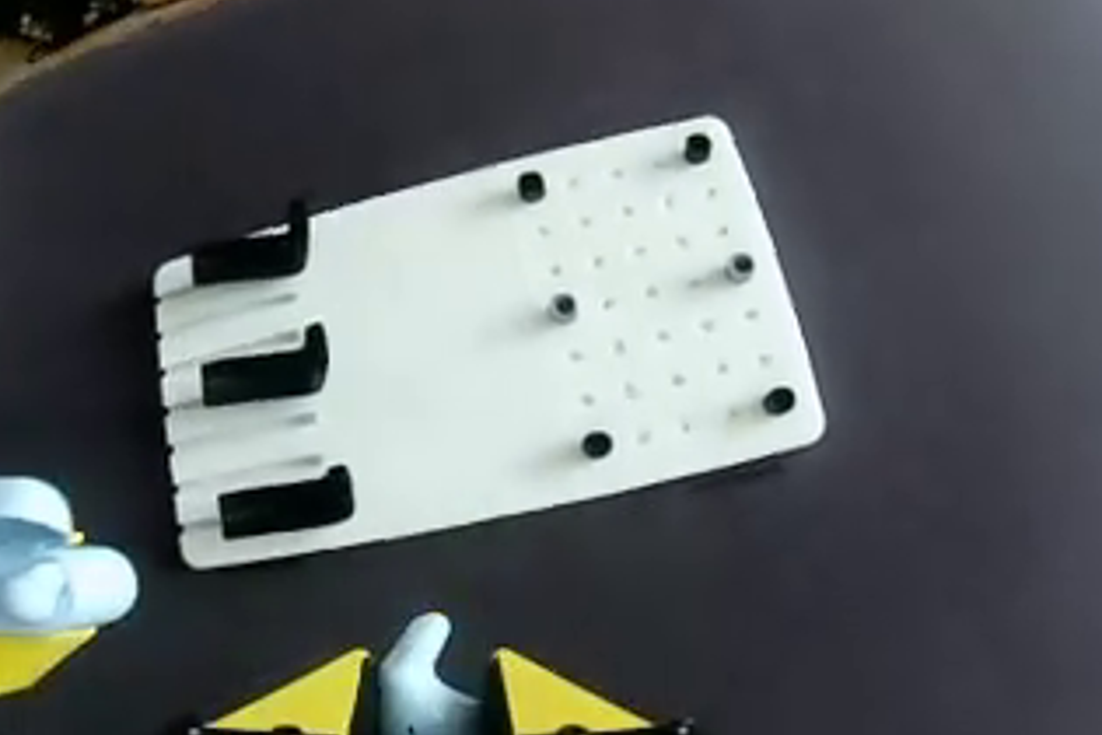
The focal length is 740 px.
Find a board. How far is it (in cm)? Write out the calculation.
Location: (481, 334)
Edges: (434, 179), (511, 517)
Size in pixels = √((511 - 434)² + (517 - 179)²) = 347 px
True size ≈ 16.0 cm
Depth = focal length × true size / size in pixels = 740 × 16.0 / 347 = 34.1 cm
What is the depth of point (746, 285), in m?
0.303
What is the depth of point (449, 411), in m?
0.320
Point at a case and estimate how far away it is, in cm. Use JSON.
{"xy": [26, 589], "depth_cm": 15.9}
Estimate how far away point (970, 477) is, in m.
0.273
